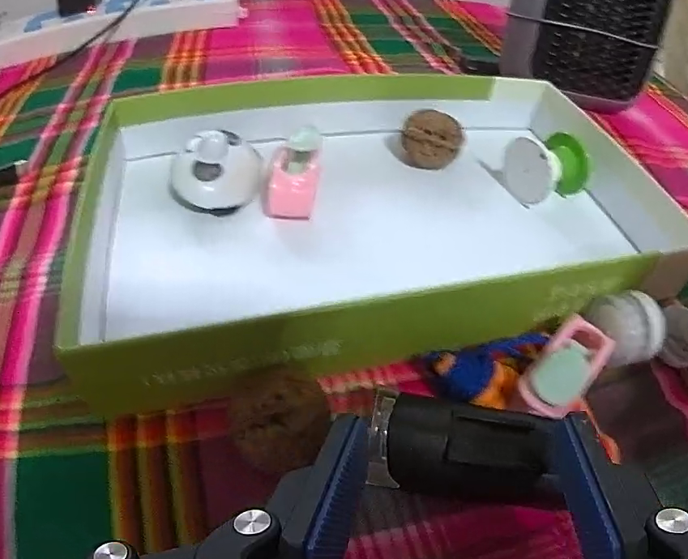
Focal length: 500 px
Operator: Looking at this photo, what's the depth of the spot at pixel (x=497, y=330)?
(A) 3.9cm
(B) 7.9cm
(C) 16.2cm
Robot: C
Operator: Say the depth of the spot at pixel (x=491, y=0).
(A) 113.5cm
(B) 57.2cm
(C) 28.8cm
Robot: B
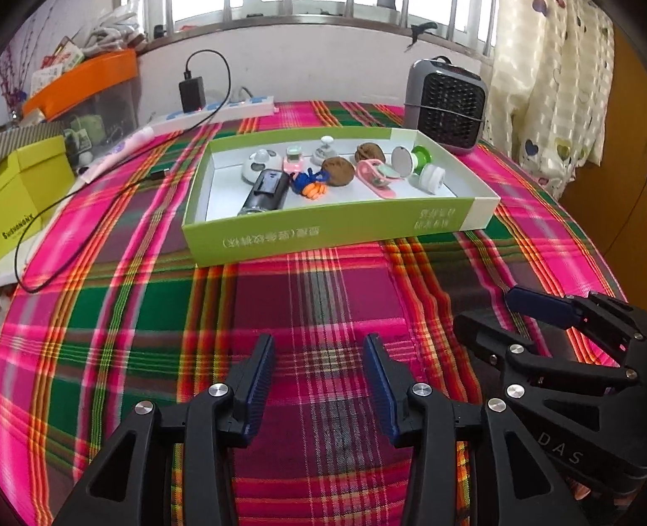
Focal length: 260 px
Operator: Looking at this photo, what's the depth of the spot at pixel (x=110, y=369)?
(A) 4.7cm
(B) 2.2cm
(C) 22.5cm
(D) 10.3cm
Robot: D
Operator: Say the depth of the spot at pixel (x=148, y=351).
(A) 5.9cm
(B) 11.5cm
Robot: B
